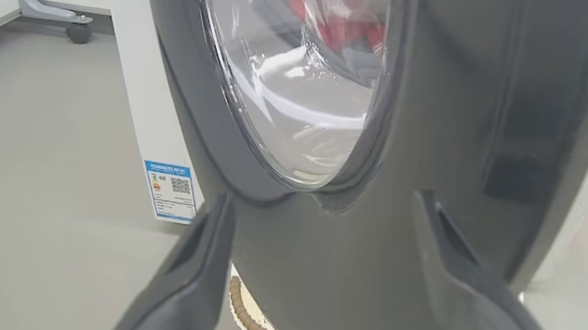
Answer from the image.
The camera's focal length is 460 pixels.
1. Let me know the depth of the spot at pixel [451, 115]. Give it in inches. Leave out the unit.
4.7
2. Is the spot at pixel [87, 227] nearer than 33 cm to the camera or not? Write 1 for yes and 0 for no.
0
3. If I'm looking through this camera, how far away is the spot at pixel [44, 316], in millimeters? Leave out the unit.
570
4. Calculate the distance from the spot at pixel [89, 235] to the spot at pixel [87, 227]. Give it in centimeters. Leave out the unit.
1.8
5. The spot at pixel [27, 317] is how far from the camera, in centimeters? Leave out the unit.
56.8
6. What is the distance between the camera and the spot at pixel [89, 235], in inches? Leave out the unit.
26.9
